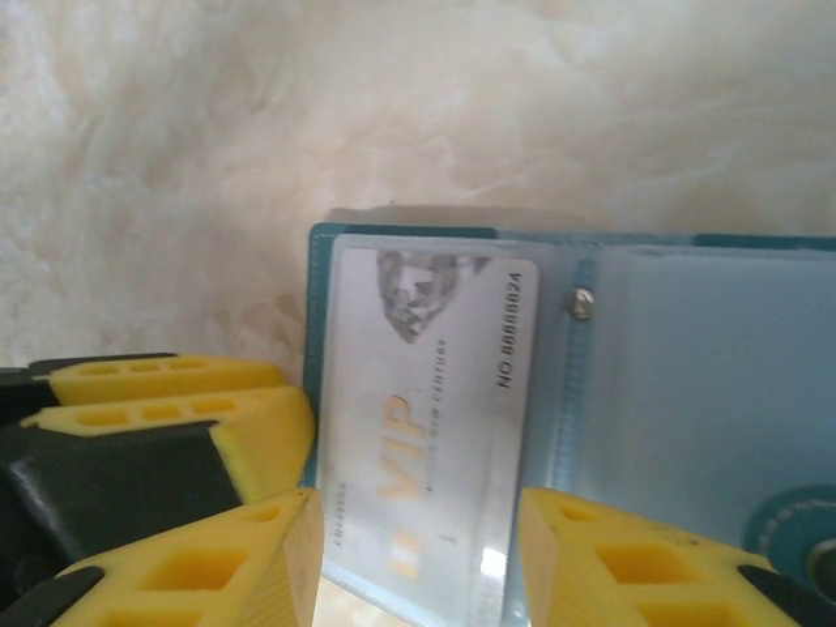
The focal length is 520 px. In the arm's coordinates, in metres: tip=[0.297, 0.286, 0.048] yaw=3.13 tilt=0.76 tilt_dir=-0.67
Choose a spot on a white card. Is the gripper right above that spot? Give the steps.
White card: at (418, 418)
Spot straight below the gripper: (487, 478)
Gap right in the image ≈ -0.018 m
Gap up in the image ≈ 0.011 m
Image right, in the arm's axes = (cos(yaw), sin(yaw)) = (cos(3.13), sin(3.13)) = (-1.000, 0.012)
Image up, in the arm's axes = (-sin(yaw), cos(yaw)) = (-0.012, -1.000)
Move = gap right · image right + gap up · image up = -0.018 · (-1.000, 0.012) + 0.011 · (-0.012, -1.000) = (0.018, -0.011) m
Goal = tip + move = (0.297, 0.286) + (0.018, -0.011) = (0.315, 0.275) m
Distance to move = √(0.018² + (-0.011)²) = 0.021 m
Lined up (within 0.02 m)? 0.021 ≥ 0.02, so no
